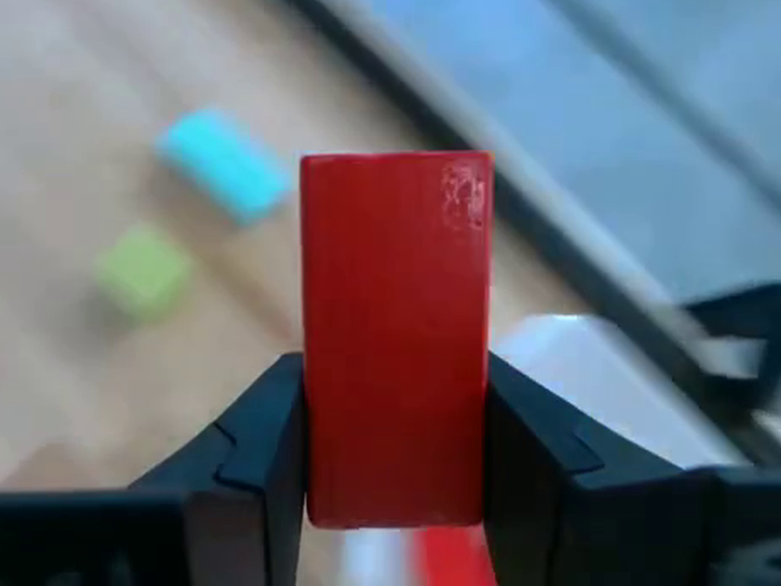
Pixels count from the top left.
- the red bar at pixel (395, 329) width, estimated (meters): 0.03
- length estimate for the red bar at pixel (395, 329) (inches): 2
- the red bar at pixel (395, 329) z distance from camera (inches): 3
